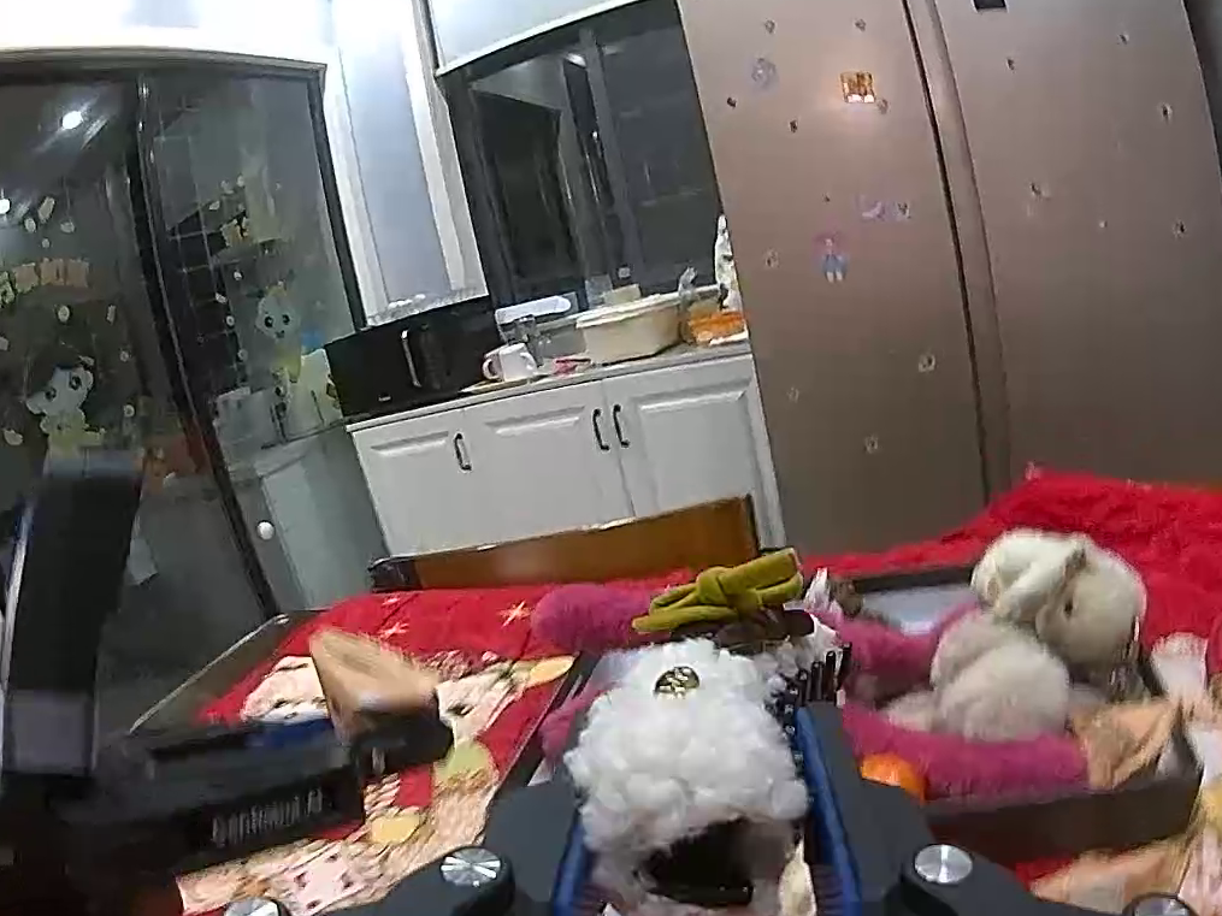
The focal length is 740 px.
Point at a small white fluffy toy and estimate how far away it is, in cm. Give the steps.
Pixel: (683, 750)
Opposite edges: (581, 819), (795, 764)
Span in the image = √((795 - 581)² + (819 - 764)²) = 221 px
Physical span ≈ 3.0 cm
Depth = focal length × physical span / span in the image = 740 × 3.0 / 221 = 10.0 cm
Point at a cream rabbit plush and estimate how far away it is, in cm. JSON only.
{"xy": [1064, 587], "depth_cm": 33.0}
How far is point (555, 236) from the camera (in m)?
2.209
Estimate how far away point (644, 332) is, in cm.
186.0
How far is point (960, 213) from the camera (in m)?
1.097
